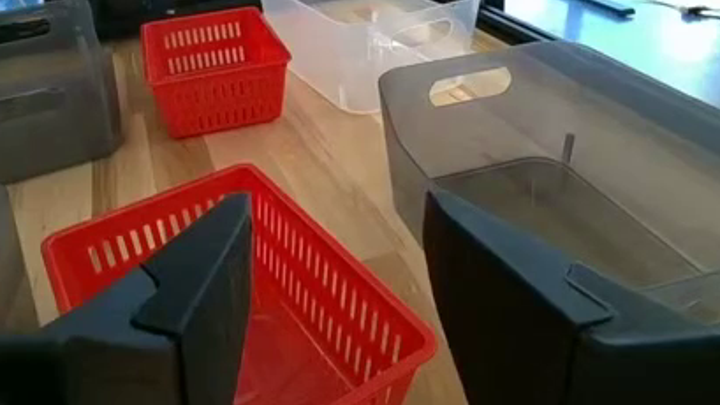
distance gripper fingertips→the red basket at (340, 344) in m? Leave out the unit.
0.167
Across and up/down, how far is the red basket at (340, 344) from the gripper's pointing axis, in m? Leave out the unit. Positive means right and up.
(0.013, -0.128)
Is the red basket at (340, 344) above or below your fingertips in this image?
below
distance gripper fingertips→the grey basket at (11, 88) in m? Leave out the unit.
0.350
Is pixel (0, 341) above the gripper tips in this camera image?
no
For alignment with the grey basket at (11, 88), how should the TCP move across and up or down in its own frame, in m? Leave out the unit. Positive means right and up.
(-0.201, -0.063)
